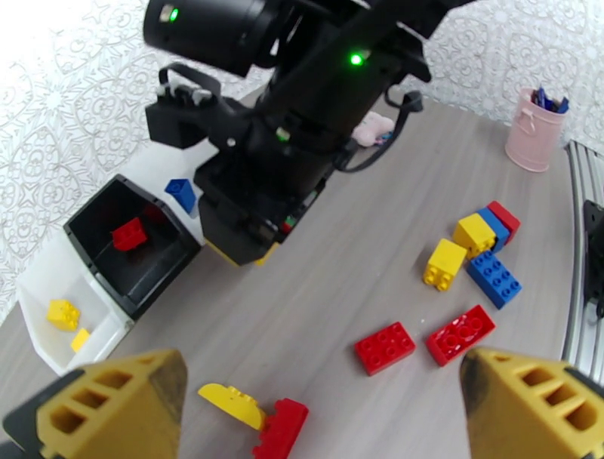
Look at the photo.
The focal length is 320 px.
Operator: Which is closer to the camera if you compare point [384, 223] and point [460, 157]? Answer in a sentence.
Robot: Of point [384, 223] and point [460, 157], the lower depth value goes to point [384, 223].
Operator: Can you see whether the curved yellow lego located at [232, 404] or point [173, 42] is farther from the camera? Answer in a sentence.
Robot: Of the pair the curved yellow lego located at [232, 404] and point [173, 42], the one farther out is the curved yellow lego located at [232, 404].
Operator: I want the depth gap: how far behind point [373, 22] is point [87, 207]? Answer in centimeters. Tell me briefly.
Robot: Depth-wise, point [87, 207] exceeds point [373, 22] by 23.7 cm.
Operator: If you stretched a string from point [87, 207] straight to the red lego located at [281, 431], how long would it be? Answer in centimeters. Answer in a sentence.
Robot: The estimated distance from the red lego located at [281, 431] to point [87, 207] is 37.1 cm.
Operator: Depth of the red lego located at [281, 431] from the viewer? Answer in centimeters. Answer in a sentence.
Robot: In camera coordinates, the red lego located at [281, 431] has a depth of 20.5 cm.
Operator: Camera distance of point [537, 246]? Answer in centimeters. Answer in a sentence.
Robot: Seen from the camera, point [537, 246] lies at a depth of 33.1 cm.
